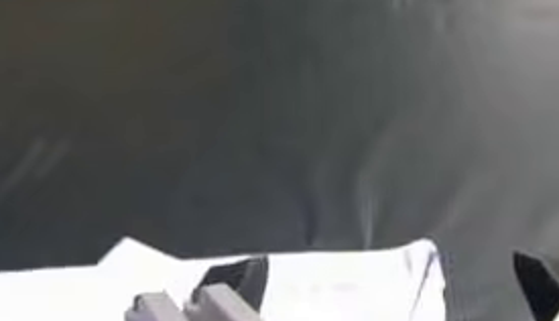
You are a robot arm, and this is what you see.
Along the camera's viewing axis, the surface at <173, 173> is 402 millimeters out.
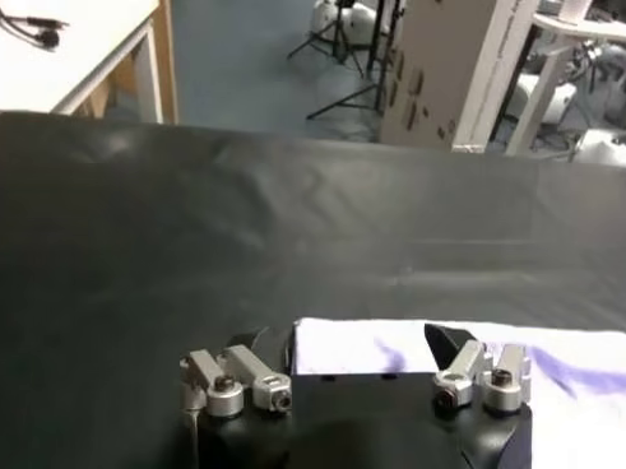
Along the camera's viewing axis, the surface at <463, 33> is 1156 millimeters out.
